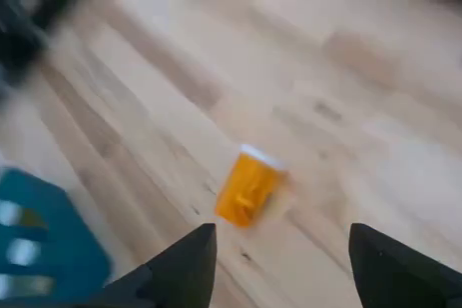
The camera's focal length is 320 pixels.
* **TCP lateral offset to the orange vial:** Left 1 centimeter.
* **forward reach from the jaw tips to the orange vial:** 19 centimeters.
